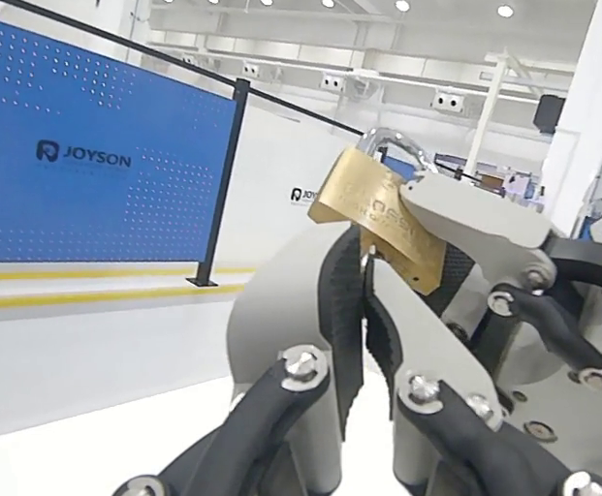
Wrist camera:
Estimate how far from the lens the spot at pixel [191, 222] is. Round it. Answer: Around 236cm.
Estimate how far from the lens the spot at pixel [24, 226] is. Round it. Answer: Around 188cm.
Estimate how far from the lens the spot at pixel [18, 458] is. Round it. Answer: Around 41cm.
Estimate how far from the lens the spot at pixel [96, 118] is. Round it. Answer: Around 193cm.
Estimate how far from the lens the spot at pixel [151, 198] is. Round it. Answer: Around 219cm.
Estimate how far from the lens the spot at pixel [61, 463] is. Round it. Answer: Around 41cm.
